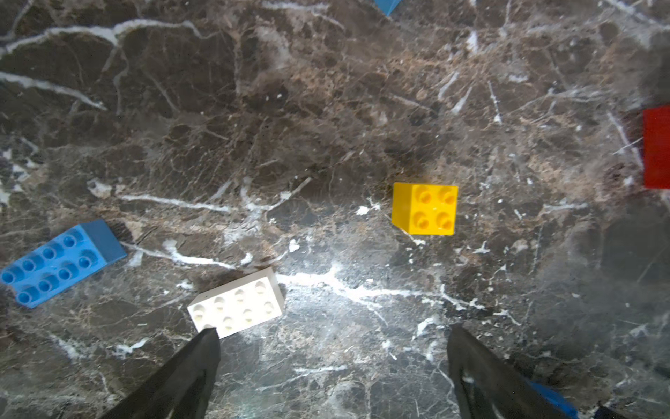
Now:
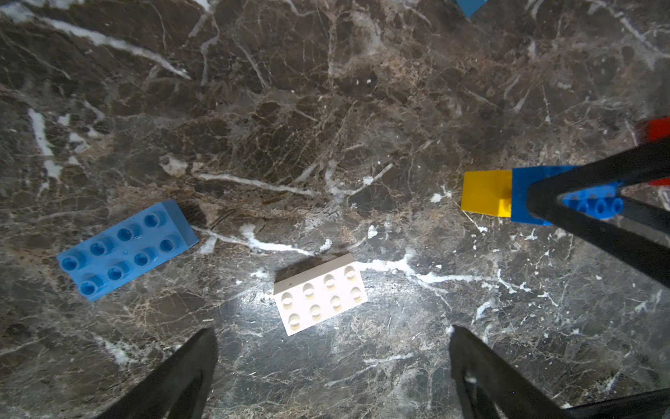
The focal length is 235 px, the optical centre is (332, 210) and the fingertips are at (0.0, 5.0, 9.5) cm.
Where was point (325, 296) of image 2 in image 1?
[237, 309]
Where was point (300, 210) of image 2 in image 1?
[218, 225]
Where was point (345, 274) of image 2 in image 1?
[255, 289]
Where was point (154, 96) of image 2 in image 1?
[77, 128]
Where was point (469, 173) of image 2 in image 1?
[398, 184]
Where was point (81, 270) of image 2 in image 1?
[19, 282]
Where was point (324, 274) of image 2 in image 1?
[235, 288]
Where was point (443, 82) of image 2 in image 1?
[362, 89]
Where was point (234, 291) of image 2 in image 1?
[163, 300]
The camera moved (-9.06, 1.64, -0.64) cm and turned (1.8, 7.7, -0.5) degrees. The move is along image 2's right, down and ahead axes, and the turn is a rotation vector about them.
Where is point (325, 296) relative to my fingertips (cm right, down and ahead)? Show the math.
Match in image 1: (237, 309)
Lens distortion: small
Corrected for the turn = (237, 309) rotated by (-1.8, -7.7, 0.5) degrees = (195, 324)
Disparity in x = 195 − 325 = -130 px
Pixels from centre = 195 − 332 = -137 px
Depth = (focal length × move right − pixels from centre × move ahead) / disparity = (235 × (-9.06) − (-137) × (-0.64)) / (-130) = (-2129.1 − 87.68) / (-130) = -2216.78 / (-130) = 17.1 cm
Right of the camera ≈ -0.5 cm
Down from the camera ≈ 5.9 cm
From the fingertips = (right, down, depth) − fingertips = (-0.5, 5.9, 17.1) − (0.0, 5.0, 9.5) = (-0.5, 0.9, 7.6) cm
Between the fingers? no
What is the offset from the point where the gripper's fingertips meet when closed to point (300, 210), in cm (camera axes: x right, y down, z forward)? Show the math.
Match in image 1: (218, 225)
Lens distortion: small
Corrected for the turn = (218, 225) rotated by (-1.8, -7.7, 0.5) degrees = (175, 233)
Disparity in x = 175 − 300 = -125 px
Pixels from centre = 175 − 332 = -157 px
Depth = (focal length × move right − pixels from centre × move ahead) / disparity = (235 × (-9.06) − (-157) × (-0.64)) / (-125) = (-2129.1 − 100.48) / (-125) = -2229.58 / (-125) = 17.8 cm
Right of the camera = (x − centre x) × depth / focal length = (300 − 332) × 17.8 / 235 = -2.4 cm
Down from the camera = (y − centre y) × depth / focal length = (210 − 210) × 17.8 / 235 = 0.0 cm
From the fingertips = (right, down, depth) − fingertips = (-2.4, 0.0, 17.8) − (0.0, 5.0, 9.5) = (-2.4, -5.0, 8.3) cm
Between the fingers? no
